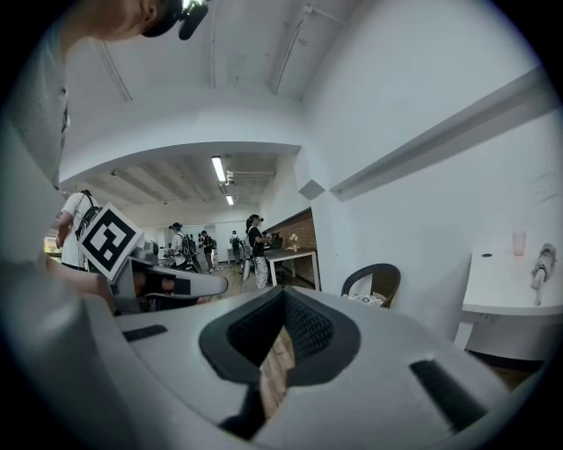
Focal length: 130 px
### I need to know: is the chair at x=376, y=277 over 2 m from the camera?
nope

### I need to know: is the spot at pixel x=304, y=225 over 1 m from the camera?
yep

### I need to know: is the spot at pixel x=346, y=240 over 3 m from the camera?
nope

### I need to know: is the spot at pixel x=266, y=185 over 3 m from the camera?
yep

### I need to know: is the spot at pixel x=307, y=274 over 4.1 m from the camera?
nope

